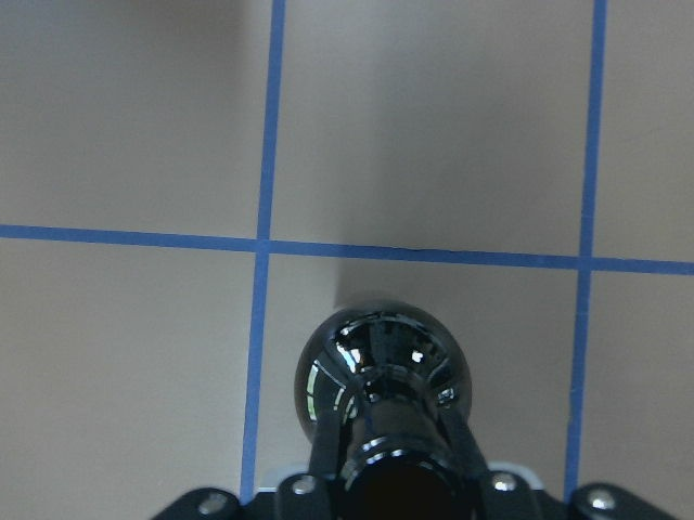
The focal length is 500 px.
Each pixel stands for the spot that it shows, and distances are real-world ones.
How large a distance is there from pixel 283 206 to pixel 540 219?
19.2 cm

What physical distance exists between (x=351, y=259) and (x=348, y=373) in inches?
7.41

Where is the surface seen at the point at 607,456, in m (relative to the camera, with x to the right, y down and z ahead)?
(0.190, 0.146, 0.370)

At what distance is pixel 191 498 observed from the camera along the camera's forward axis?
107 millimetres

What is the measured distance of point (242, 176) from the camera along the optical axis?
0.376 m

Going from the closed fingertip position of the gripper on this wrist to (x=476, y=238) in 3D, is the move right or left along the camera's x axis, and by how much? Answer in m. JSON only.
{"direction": "right", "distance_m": 0.081}

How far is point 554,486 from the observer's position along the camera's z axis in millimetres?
370

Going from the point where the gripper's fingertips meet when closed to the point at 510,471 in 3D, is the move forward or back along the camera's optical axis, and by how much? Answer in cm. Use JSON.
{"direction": "back", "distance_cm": 4.4}

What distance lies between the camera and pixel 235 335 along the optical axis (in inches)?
14.74

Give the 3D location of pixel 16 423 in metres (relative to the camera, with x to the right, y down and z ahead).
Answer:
(-0.252, 0.124, 0.376)

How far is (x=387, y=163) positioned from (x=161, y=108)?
17.5 centimetres

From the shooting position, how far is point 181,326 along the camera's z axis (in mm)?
375

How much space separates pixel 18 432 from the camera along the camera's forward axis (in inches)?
14.79

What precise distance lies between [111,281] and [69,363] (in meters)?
0.069

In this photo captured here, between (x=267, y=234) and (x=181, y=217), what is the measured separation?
6.6 centimetres

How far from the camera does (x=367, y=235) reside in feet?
1.228

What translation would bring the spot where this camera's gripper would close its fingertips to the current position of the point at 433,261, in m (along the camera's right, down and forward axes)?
(0.049, -0.057, 0.213)

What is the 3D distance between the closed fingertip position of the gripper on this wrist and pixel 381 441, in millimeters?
47

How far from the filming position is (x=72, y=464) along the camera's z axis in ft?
1.229

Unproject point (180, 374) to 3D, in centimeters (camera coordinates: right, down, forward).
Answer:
(-12.8, 8.6, 37.5)

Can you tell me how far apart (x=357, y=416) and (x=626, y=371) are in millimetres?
304

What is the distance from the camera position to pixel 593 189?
14.67 inches
